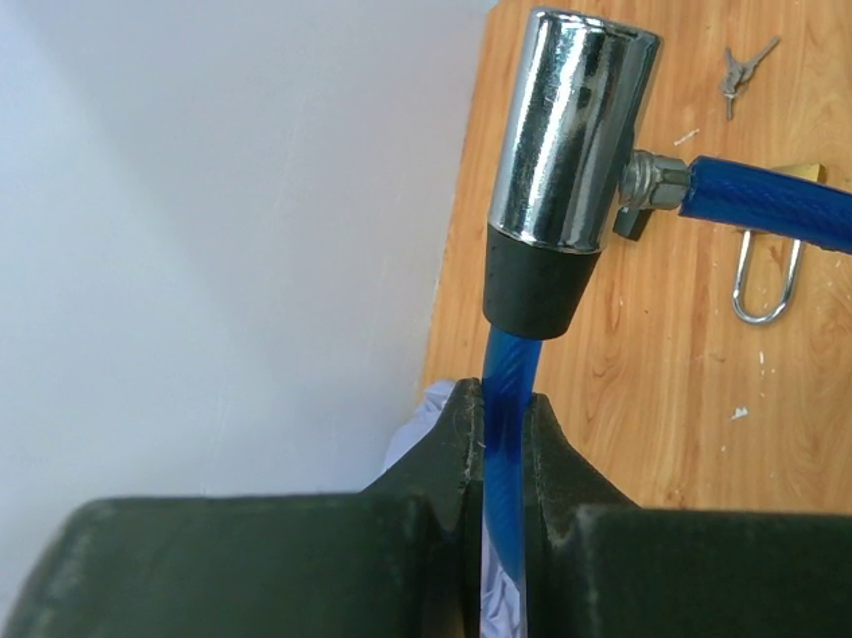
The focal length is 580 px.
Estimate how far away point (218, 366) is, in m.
0.647
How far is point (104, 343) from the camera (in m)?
0.583
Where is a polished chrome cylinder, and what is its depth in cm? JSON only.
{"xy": [588, 54], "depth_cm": 9.4}
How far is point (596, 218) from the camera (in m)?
0.109
